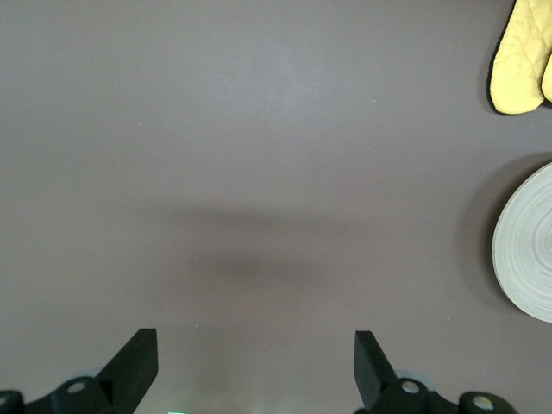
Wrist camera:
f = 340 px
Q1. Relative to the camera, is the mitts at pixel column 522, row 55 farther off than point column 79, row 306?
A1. Nope

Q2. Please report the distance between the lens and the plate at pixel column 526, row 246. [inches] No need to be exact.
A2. 22 inches

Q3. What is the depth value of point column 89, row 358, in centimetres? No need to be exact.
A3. 61 centimetres

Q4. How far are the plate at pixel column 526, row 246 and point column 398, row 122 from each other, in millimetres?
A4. 309 millimetres

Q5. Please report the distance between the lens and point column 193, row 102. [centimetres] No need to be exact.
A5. 52 centimetres

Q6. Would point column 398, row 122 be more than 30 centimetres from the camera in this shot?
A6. Yep

